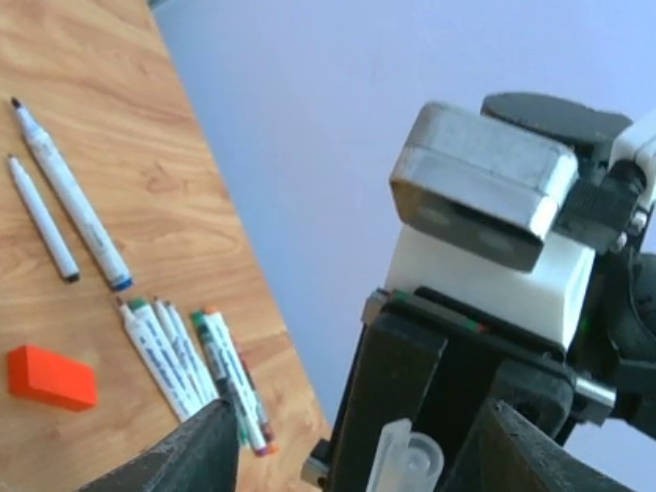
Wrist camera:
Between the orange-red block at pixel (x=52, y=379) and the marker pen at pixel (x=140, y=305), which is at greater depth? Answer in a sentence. In this photo, of the orange-red block at pixel (x=52, y=379) and the marker pen at pixel (x=140, y=305), the more distant one is the marker pen.
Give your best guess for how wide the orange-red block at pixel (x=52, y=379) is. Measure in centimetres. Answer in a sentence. In reality, the orange-red block at pixel (x=52, y=379) is 2.8 centimetres wide.
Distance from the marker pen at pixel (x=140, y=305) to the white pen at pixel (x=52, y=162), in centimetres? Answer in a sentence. The straight-line distance between the white pen at pixel (x=52, y=162) and the marker pen at pixel (x=140, y=305) is 10.9 centimetres.
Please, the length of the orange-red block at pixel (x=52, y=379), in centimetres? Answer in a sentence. Measured along its longest side, the orange-red block at pixel (x=52, y=379) is about 4.8 centimetres.
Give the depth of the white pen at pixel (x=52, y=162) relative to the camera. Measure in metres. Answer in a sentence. The camera is separated from the white pen at pixel (x=52, y=162) by 0.439 metres.
